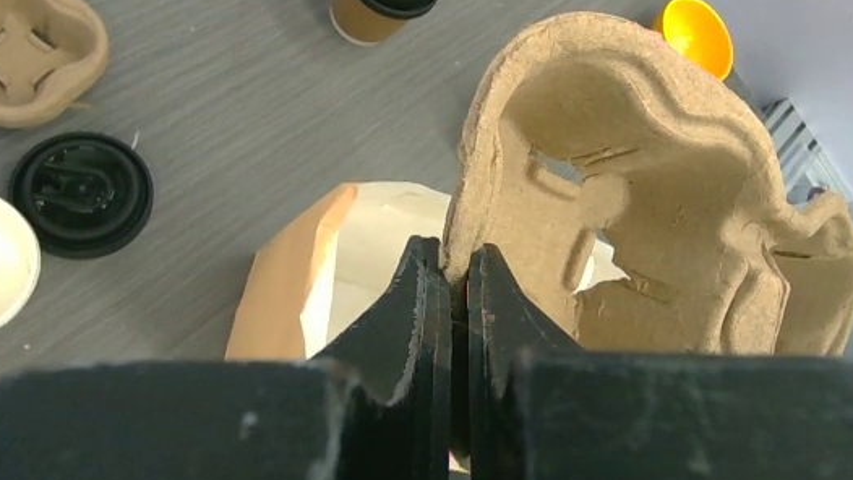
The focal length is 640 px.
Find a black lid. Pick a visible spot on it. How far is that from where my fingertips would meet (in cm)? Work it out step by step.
Where the fingertips would meet: at (455, 247), depth ≈ 14.9 cm
Black lid: at (81, 185), depth ≈ 43.9 cm
Ahead = object depth - fingertip depth = 43.9 - 14.9 = 29.0 cm
Right of the fingertips ≈ -26.7 cm
Down from the fingertips ≈ -0.7 cm
Total distance = sqrt(ahead^2 + right^2 + down^2) = sqrt(29.0^2 + (-26.7)^2 + (-0.7)^2) = 39.4 cm
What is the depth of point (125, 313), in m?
0.467
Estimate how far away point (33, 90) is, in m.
0.460
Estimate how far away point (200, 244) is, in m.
0.502
